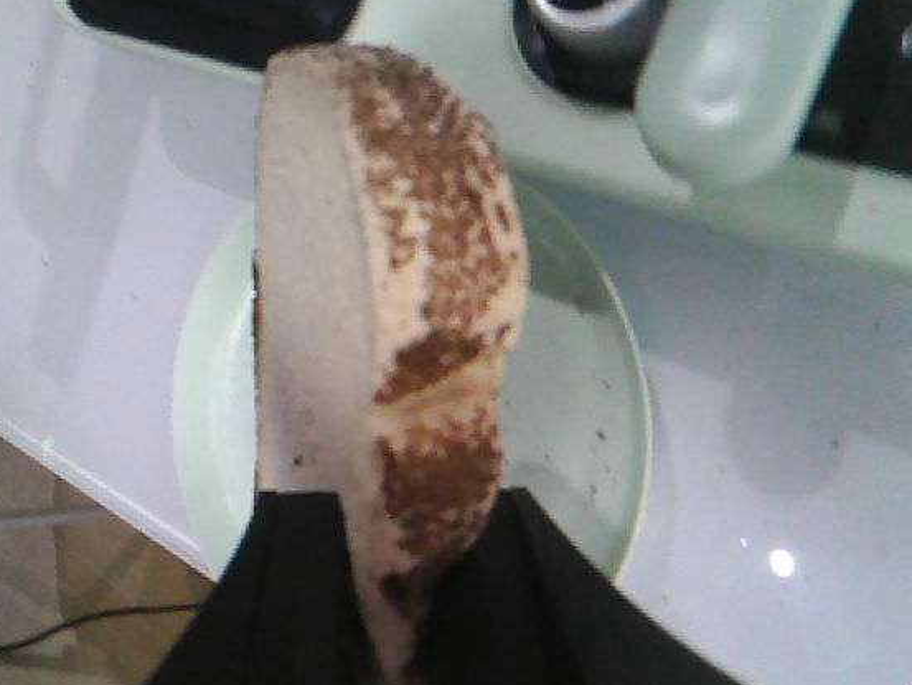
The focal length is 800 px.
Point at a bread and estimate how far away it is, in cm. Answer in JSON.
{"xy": [393, 256], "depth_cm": 8.4}
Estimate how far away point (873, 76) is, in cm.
16.3
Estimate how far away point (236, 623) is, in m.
0.084
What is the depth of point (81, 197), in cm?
36.7
